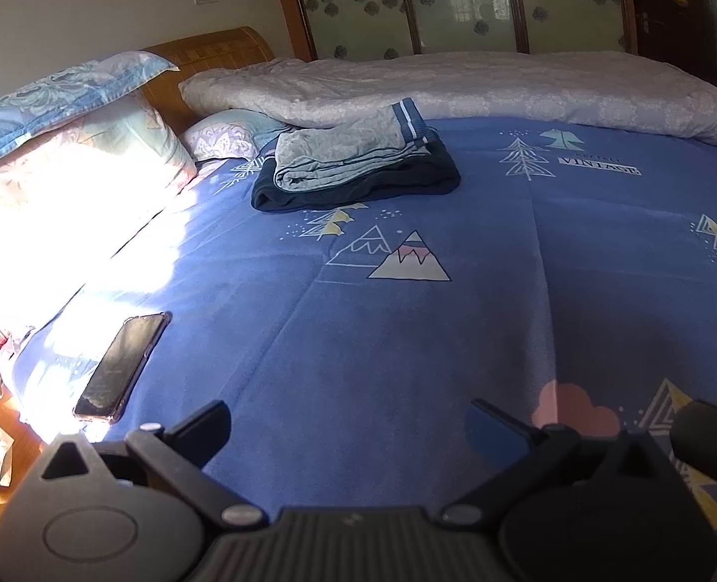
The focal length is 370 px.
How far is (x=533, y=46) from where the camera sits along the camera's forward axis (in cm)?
161.7

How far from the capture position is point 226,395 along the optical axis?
1.005 ft

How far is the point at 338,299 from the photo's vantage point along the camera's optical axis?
0.384 meters

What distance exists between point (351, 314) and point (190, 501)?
307mm

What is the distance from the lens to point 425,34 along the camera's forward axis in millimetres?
1795

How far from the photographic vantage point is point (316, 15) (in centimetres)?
183.7

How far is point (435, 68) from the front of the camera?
112.7 centimetres

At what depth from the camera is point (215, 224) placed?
61.1 cm

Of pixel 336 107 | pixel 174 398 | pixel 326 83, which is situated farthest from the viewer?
pixel 326 83

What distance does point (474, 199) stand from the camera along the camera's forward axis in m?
0.503

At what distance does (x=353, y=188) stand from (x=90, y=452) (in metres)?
0.509

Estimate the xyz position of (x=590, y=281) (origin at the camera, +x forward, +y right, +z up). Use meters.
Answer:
(0.332, 0.239, 0.014)

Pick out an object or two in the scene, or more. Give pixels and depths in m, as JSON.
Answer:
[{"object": "blue patterned bed sheet", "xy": [392, 323], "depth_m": 0.341}, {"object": "phone", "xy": [120, 368], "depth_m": 0.355}, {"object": "folded dark navy garment", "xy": [392, 181], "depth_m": 0.523}, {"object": "rolled pale quilt", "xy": [467, 88], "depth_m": 0.844}, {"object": "wooden headboard", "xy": [213, 54], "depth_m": 1.252}]

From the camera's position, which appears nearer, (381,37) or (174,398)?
(174,398)

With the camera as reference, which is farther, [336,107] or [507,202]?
[336,107]

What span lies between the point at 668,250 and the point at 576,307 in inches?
7.81

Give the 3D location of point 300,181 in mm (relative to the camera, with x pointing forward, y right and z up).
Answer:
(561, -90, 172)

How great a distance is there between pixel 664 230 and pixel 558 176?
20.2cm
